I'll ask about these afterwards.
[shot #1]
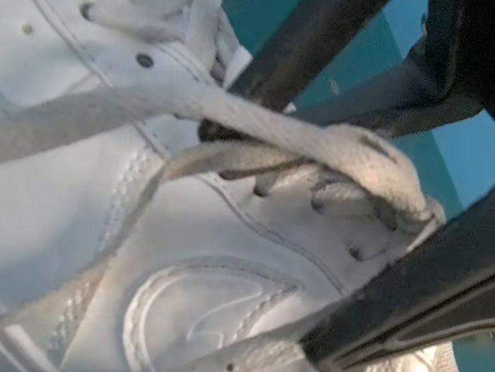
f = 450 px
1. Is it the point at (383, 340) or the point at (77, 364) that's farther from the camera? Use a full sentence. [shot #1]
Between the point at (77, 364) and the point at (383, 340), the one that lies farther from the camera is the point at (77, 364).
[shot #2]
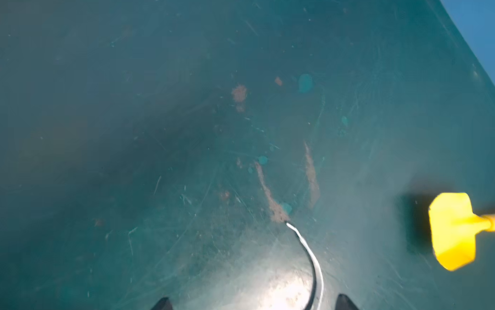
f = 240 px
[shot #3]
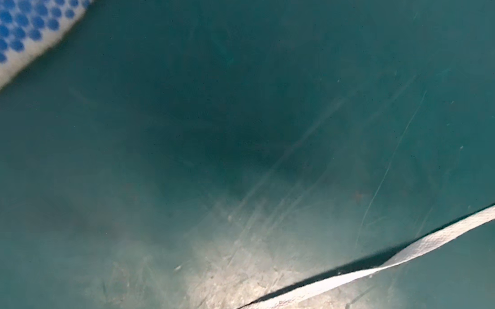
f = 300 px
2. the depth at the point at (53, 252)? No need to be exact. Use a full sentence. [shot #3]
The point at (53, 252) appears at a camera distance of 0.14 meters.
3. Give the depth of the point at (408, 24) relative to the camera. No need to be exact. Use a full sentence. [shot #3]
Relative to the camera, the point at (408, 24) sits at a depth of 0.15 meters.
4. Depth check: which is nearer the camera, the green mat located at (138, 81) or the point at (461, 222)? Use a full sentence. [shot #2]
Between the green mat located at (138, 81) and the point at (461, 222), the lens is nearest to the green mat located at (138, 81).
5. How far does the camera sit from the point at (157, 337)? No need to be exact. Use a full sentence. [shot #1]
The camera sees the point at (157, 337) at a depth of 0.10 meters.
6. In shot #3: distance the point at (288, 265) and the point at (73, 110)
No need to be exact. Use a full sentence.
The Euclidean distance from the point at (288, 265) to the point at (73, 110) measures 0.12 meters.
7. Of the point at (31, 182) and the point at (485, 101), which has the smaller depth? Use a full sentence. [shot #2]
Checking the point at (31, 182) against the point at (485, 101), the one with less depth is the point at (31, 182).
